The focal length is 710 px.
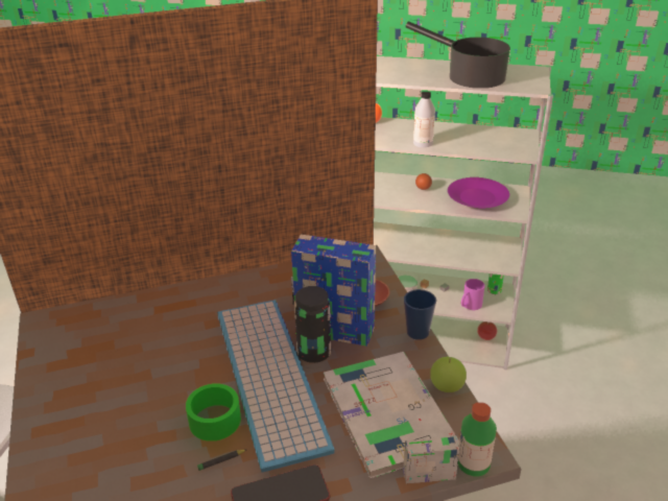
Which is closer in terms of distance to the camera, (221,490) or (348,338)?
(221,490)

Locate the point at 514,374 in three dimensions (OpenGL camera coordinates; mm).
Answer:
(654, -449, -2590)

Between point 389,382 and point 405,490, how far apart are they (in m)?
0.228

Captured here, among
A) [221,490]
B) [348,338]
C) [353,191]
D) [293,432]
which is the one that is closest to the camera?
[221,490]

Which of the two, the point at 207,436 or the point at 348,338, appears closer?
the point at 207,436

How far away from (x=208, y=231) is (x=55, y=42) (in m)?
0.526

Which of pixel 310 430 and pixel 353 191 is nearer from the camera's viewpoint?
pixel 310 430

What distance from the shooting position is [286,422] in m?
1.281

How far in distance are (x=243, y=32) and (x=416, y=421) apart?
0.828m

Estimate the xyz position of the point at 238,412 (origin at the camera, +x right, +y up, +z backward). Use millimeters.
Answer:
(-172, -292, -1281)

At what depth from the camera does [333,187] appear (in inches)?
66.93

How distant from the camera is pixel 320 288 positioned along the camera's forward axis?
137.9 centimetres

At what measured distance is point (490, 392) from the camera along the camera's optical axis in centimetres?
251.6

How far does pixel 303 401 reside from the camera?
132.2 cm

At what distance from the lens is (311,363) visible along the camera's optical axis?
4.668 feet

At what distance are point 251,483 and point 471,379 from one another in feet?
5.022

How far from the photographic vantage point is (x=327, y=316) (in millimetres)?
1368

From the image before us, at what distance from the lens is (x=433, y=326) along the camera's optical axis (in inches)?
110.23

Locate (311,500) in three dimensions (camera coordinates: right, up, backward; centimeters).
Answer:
(-3.6, -40.4, -115.2)

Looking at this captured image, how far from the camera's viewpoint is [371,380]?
1357 mm

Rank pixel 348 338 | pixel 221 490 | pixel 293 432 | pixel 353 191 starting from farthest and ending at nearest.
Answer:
pixel 353 191 > pixel 348 338 > pixel 293 432 > pixel 221 490

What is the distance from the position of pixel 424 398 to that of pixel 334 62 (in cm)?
72.7

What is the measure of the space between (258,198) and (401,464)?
72.0 cm
